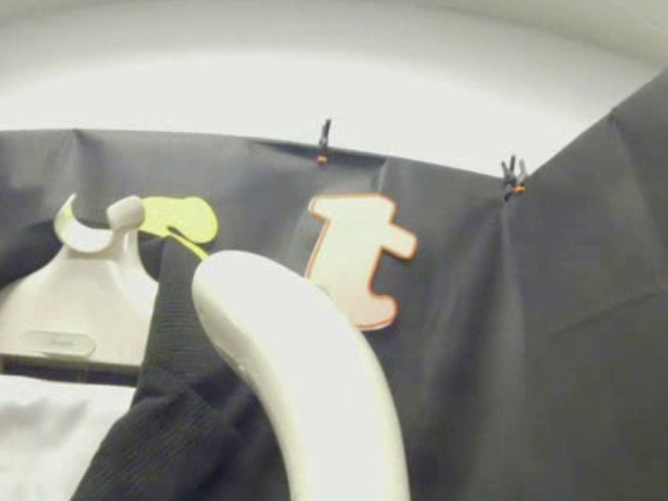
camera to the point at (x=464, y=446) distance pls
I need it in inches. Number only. 27.3
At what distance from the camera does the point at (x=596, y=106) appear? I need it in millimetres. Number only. 2460
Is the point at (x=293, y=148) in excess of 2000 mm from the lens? nope
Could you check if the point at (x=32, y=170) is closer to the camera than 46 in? yep
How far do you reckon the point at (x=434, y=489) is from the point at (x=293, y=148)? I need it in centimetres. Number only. 69.7
